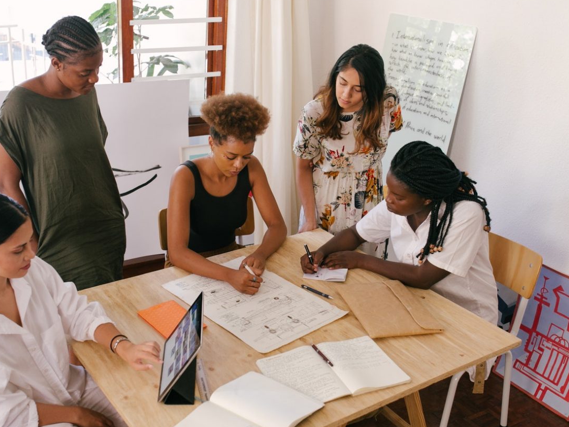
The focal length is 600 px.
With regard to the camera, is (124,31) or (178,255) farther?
(124,31)

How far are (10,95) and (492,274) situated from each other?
5.91 ft

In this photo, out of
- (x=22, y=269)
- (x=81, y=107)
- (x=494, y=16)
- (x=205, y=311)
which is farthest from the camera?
(x=494, y=16)

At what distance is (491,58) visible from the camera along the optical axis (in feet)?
9.27

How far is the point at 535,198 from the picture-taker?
2711 mm

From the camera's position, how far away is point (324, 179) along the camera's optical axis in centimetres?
271

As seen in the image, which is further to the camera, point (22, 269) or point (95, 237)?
point (95, 237)

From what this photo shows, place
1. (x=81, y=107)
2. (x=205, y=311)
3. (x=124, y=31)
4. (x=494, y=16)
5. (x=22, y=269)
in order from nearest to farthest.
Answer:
(x=22, y=269) < (x=205, y=311) < (x=81, y=107) < (x=494, y=16) < (x=124, y=31)

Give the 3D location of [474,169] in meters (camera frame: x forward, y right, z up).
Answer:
(2.99, 0.95, 0.22)

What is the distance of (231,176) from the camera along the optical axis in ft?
7.77

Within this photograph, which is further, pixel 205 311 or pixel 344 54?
pixel 344 54

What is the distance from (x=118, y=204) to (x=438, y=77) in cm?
173

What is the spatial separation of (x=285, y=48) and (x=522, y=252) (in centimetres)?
187

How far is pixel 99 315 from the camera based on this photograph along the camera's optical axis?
68.3 inches

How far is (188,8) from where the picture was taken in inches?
138

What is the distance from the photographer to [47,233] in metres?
2.22

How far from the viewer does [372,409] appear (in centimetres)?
148

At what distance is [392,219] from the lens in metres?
2.26

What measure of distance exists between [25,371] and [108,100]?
1.79 m

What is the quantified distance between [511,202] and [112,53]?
228cm

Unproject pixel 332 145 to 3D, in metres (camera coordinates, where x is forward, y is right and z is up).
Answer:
(2.61, 0.21, 0.29)

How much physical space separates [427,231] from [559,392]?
121 cm

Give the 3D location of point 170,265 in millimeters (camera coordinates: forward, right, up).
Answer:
(2439, -461, -210)
